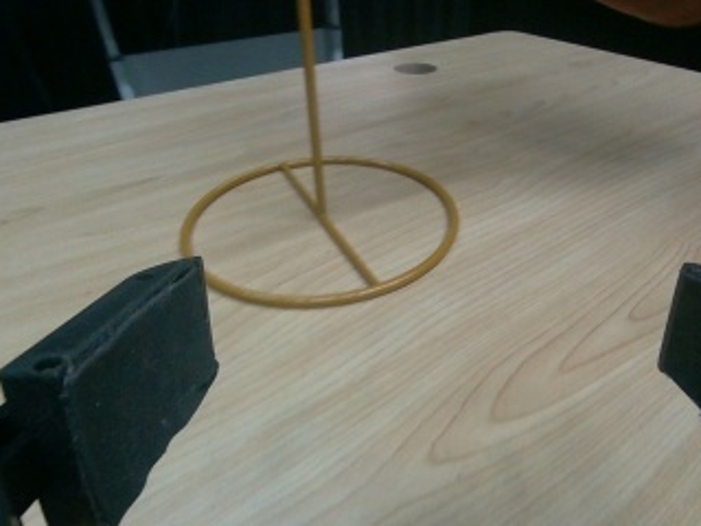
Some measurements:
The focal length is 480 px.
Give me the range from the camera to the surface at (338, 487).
0.156 m.
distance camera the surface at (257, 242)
0.275 m.
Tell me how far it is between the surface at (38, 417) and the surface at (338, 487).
0.116 m.
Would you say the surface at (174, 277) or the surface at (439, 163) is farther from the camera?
The surface at (439, 163).
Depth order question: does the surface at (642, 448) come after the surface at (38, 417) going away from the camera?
Yes.
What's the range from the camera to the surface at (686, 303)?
0.080 m.
